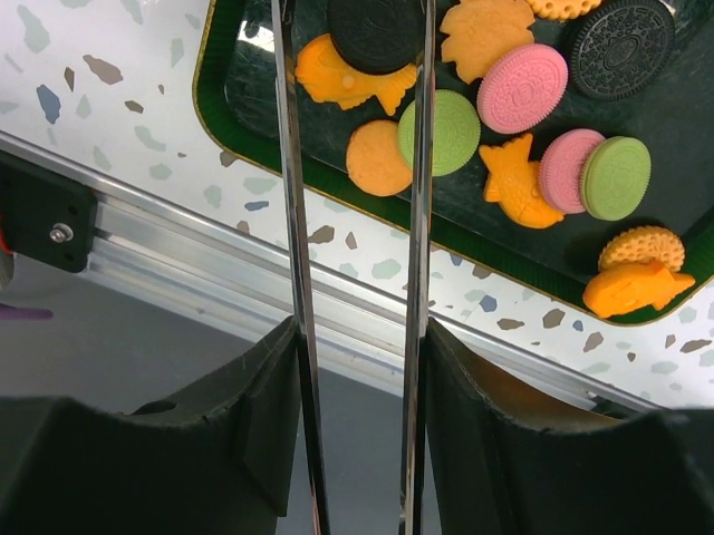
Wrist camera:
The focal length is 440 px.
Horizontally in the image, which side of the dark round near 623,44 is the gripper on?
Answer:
left
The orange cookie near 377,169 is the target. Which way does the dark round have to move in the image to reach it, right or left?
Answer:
left
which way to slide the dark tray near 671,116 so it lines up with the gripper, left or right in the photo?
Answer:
left
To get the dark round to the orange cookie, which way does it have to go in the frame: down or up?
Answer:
down
